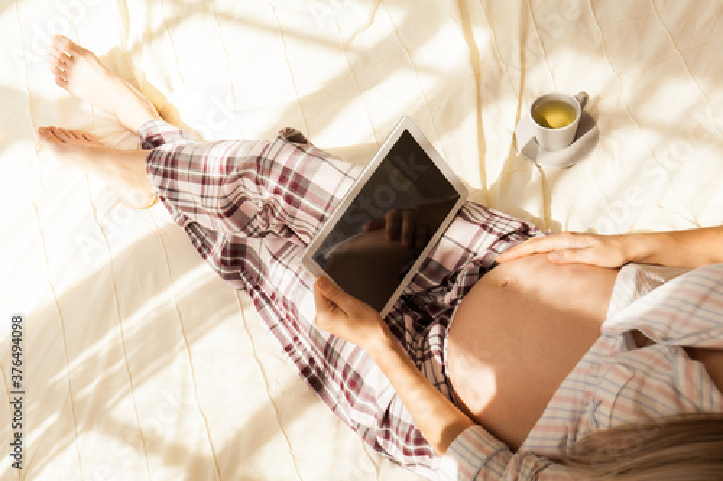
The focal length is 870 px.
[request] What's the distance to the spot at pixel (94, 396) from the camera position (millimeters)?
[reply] 1440 millimeters from the camera.
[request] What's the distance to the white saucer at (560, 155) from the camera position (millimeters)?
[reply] 1474 millimeters from the camera.
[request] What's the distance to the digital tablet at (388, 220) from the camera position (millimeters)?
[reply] 1298 millimeters from the camera.
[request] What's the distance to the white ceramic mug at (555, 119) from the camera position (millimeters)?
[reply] 1460 millimeters from the camera.
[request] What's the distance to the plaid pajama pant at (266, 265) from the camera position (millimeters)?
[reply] 1443 millimeters from the camera.
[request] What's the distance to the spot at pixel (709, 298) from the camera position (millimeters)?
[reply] 1121 millimeters from the camera.
